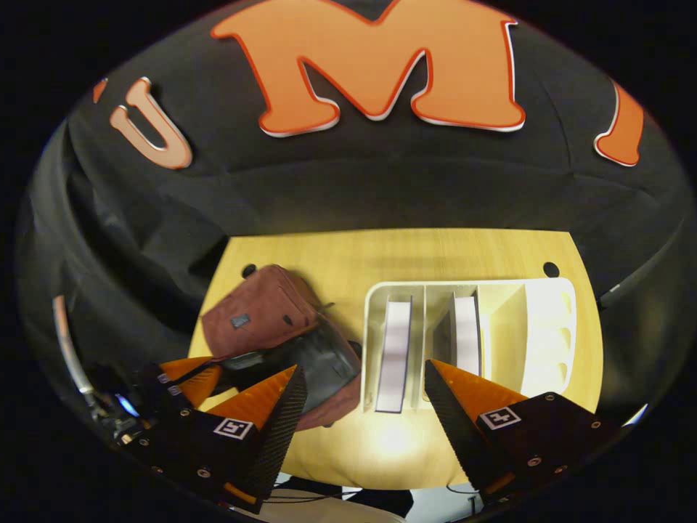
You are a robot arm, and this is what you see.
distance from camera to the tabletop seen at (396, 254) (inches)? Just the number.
22.2
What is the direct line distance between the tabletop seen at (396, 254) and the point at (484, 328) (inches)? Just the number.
11.3
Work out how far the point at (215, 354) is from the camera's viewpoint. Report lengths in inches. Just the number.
15.9
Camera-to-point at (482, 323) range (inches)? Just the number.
16.2
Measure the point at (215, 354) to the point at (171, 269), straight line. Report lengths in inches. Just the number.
17.2
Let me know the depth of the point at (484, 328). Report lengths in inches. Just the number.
15.9
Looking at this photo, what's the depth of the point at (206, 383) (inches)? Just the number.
7.4
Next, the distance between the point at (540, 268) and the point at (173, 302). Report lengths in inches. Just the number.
46.0
